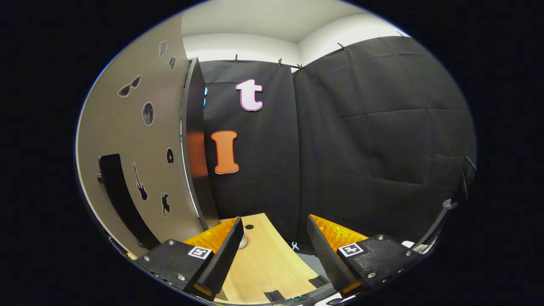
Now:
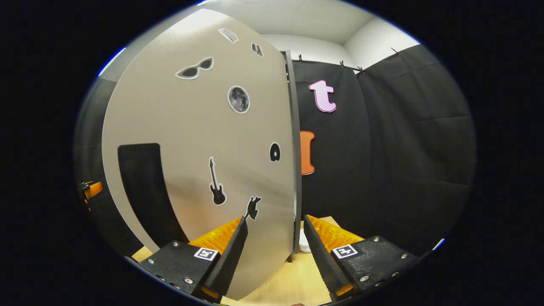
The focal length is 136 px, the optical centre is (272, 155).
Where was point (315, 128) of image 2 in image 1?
[238, 128]
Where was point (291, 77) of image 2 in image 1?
[187, 85]
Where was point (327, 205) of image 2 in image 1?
[257, 202]
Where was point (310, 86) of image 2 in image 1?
[237, 85]
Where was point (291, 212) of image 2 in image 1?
[192, 207]
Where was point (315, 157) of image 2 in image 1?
[239, 156]
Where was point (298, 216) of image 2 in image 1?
[199, 210]
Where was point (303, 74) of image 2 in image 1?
[233, 74]
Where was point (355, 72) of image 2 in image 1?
[292, 69]
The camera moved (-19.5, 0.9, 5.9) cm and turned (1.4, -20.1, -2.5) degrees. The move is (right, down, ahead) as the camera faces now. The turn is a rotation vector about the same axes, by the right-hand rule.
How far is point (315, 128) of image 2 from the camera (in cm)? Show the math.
Match in image 1: (238, 128)
Lens distortion: too large to triangulate
Depth: about 88.9 cm
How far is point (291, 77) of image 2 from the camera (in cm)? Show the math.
Match in image 1: (187, 85)
Lens distortion: too large to triangulate
Depth: about 34.5 cm
